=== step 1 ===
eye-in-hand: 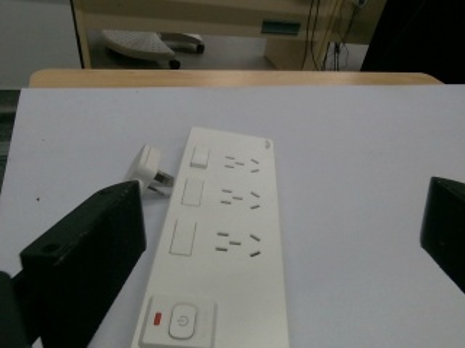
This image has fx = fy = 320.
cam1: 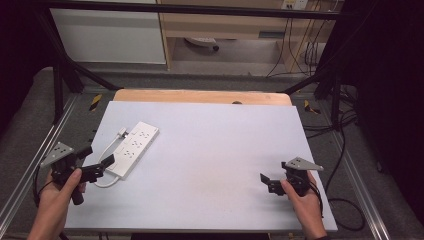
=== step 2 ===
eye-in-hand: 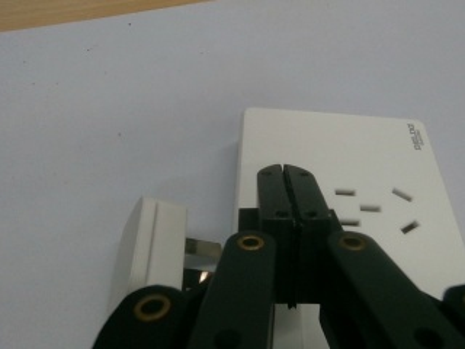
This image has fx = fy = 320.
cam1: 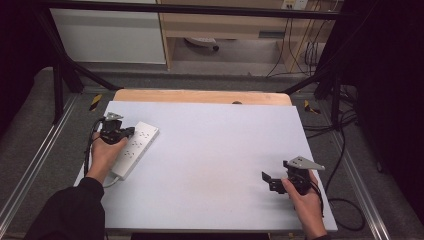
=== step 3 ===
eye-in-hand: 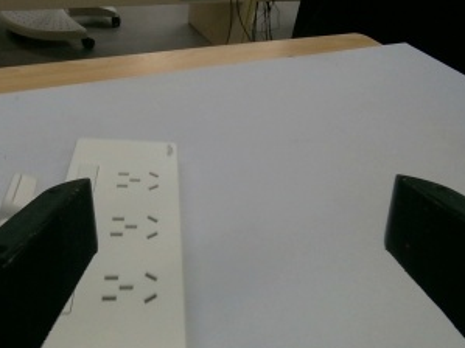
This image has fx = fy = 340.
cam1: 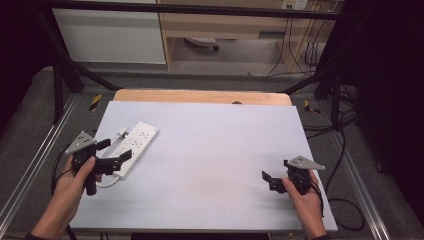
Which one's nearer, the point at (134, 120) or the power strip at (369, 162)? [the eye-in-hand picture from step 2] Looks like the power strip at (369, 162).
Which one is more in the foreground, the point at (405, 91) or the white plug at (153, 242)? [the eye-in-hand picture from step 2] The white plug at (153, 242), I think.
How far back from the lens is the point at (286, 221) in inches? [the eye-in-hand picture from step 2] About 3.0 inches from the camera.
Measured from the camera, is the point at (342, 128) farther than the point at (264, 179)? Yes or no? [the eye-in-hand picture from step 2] Yes
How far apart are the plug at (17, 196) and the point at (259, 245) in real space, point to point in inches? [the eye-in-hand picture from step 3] Best guess: 6.9 inches.
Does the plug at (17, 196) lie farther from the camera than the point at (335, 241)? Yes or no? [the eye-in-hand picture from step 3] No
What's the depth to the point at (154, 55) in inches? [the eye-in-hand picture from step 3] Somewhere near 19.8 inches.
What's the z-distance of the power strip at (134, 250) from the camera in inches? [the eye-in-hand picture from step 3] The camera is 8.3 inches from the power strip at (134, 250).
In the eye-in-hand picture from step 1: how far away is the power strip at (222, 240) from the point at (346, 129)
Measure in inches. 10.8 inches
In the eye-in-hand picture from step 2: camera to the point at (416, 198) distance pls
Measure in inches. That's 4.8 inches.
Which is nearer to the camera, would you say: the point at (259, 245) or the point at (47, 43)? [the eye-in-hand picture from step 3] It's the point at (259, 245).
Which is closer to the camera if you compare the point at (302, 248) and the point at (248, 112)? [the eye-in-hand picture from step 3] Looks like the point at (302, 248).
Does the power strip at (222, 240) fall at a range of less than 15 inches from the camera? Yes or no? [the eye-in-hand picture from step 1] Yes
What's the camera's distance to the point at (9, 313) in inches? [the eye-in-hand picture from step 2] Approximately 4.8 inches.
